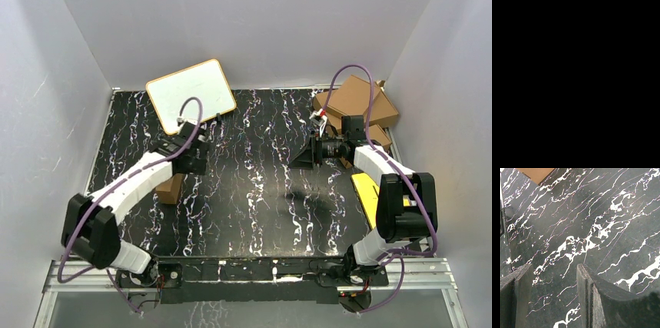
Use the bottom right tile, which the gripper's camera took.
How much distance separates the camera from pixel (567, 233)?
[a] 14 inches
[b] 28 inches
[c] 19 inches
[a]
Range to pixel (546, 188)?
[a] 17 inches
[b] 10 inches
[a]
Work out whether pixel (535, 185) or pixel (549, 314) is the more distant one.
[a] pixel (549, 314)
[b] pixel (535, 185)
[b]
Could you check if pixel (560, 269) is closer to the camera than 7.2 inches?
[a] Yes
[b] No
[b]
Find the depth of pixel (601, 272).
[a] 11 inches
[b] 20 inches
[a]
What is the depth value of pixel (628, 261)?
[a] 10 inches
[b] 14 inches
[a]
Could you tell me how far apart pixel (560, 269) and pixel (628, 261) really are?
[a] 6 inches
[b] 9 inches
[a]
